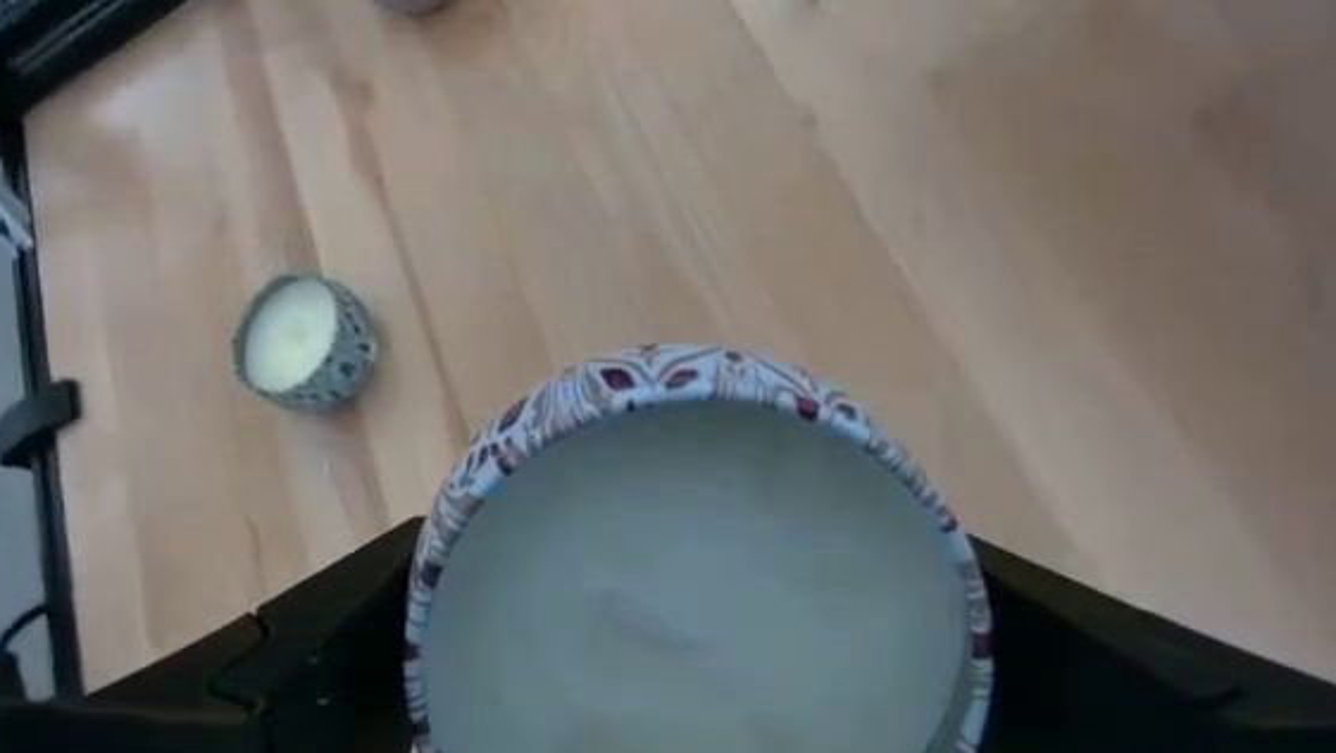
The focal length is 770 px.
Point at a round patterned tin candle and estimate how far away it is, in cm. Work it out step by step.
Position in the image: (696, 606)
Endpoints: (408, 590), (984, 590)
Apparent size = 984 - 408 = 576 px
True size: about 5.7 cm
Distance = focal length * true size / apparent size = 770 * 5.7 / 576 = 7.6 cm
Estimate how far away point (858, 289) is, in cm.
29.8
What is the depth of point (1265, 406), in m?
0.24
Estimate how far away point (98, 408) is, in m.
0.42
